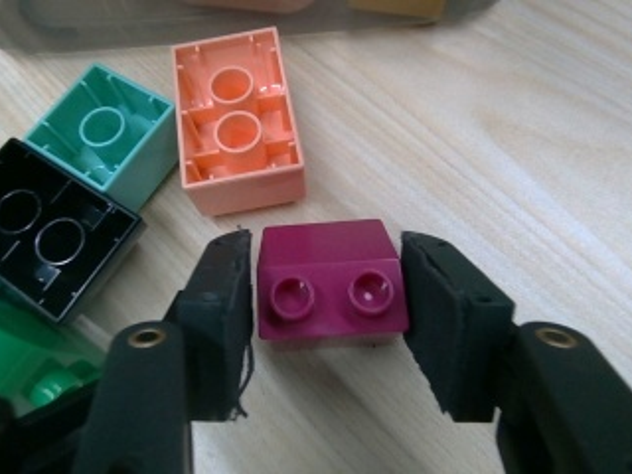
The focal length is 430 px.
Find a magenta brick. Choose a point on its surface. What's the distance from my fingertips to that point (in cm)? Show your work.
Where the fingertips would meet: pixel (323, 262), depth ~ 11.2 cm
Magenta brick: pixel (328, 267), depth ~ 8.7 cm
Forward = object depth - fingertip depth = 8.7 - 11.2 = -2.5 cm
Right of the fingertips ~ -0.1 cm
Down from the fingertips ~ 0.0 cm
Distance = sqrt(forward**2 + right**2 + down**2) = sqrt((-2.5)**2 + (-0.1)**2 + 0.0**2) = 2.5 cm
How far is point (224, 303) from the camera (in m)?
0.070
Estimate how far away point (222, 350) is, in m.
0.071
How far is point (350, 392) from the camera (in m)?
0.113
